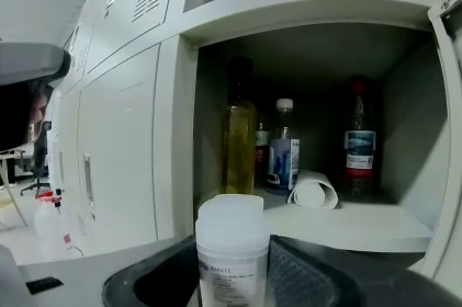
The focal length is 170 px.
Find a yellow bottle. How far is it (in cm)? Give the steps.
Pixel: (239, 114)
Edge pixels: (223, 125), (254, 126)
Size in the image = sqrt((254 - 223)^2 + (126 - 125)^2) = 31 px
True size ≈ 4.0 cm
Distance = focal length * true size / size in the image = 170 * 4.0 / 31 = 21.9 cm
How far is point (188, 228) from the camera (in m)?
0.184
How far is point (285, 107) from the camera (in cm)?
29.0
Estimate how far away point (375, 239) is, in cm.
12.9
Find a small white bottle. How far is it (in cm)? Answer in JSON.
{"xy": [233, 229], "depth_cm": 8.1}
